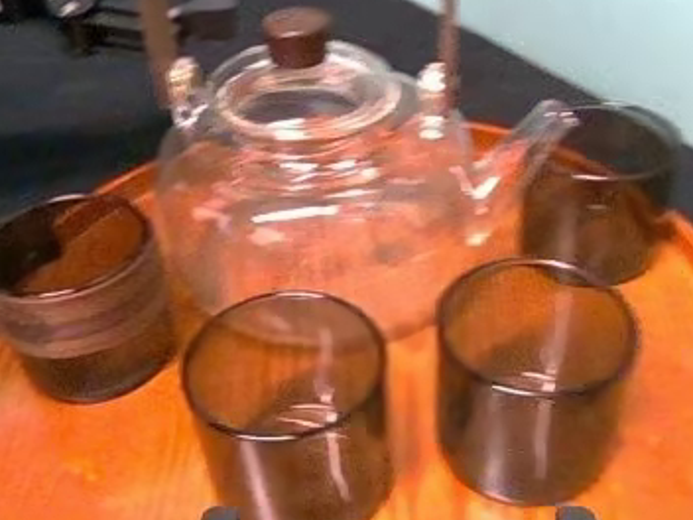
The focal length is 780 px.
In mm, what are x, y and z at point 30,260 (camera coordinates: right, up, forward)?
(-133, -1, 330)

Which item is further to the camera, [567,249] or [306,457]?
[567,249]

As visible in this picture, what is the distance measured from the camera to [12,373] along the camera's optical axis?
1.084 feet

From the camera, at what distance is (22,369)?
0.332 metres

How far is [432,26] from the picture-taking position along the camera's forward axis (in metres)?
0.622

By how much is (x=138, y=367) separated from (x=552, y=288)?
0.540 ft

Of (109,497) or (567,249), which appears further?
(567,249)

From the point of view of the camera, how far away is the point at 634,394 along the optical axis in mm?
296

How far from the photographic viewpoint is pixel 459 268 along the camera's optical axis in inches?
13.10

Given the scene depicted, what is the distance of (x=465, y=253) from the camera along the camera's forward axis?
0.335 metres

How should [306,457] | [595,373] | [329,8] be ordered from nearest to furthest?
1. [306,457]
2. [595,373]
3. [329,8]

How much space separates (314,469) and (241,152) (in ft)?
0.429

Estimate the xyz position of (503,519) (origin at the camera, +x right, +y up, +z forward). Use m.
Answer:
(0.053, -0.088, 0.257)

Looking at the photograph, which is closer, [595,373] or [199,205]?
[595,373]

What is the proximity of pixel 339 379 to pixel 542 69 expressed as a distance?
1.134ft

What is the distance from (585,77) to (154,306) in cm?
35.4

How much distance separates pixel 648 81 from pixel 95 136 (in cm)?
35.0

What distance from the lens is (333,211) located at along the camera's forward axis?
0.296 m

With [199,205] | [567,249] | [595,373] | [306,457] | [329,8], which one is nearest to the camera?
[306,457]

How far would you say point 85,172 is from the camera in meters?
0.469

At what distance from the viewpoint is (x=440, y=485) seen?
270 millimetres

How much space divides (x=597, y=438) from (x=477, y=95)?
32.6cm

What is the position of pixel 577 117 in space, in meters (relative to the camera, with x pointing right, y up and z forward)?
(0.109, 0.067, 0.365)
